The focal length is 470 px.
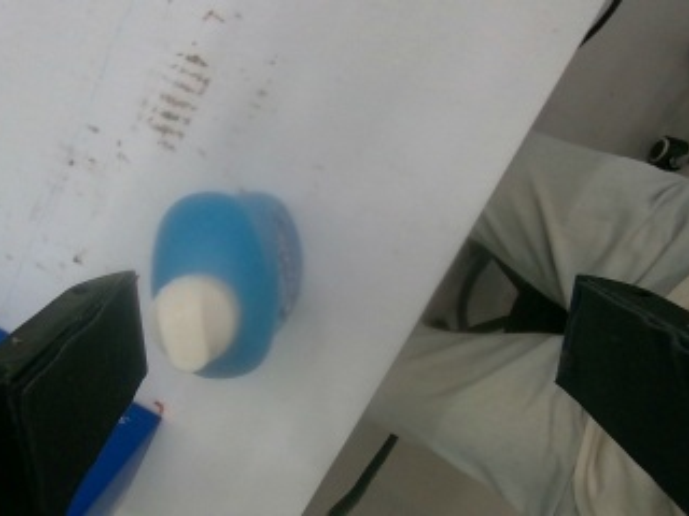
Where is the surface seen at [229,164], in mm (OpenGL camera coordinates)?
(-87, 70, -345)

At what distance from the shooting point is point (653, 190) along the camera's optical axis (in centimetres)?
46.5

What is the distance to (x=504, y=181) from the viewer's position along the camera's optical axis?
19.30 inches

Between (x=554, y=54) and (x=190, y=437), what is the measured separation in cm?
40.0

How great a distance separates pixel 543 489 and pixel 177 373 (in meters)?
0.394

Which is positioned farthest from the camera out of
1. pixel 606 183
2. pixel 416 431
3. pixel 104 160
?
pixel 416 431

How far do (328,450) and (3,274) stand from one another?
299 mm

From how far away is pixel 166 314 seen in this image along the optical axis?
0.164 meters

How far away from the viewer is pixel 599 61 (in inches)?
36.61

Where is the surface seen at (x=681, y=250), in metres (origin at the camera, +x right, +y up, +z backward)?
(0.312, 0.007, -0.461)

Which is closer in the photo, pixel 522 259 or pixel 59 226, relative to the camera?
pixel 59 226

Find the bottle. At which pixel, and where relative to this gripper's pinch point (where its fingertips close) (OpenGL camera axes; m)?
[225, 282], offset (-0.047, -0.002, -0.066)

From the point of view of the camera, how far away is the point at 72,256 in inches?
13.88

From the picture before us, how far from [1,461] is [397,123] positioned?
323mm

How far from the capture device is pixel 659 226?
1.510 feet

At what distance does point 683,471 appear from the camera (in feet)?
0.241

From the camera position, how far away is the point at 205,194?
34.8 centimetres

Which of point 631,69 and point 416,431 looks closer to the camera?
point 416,431
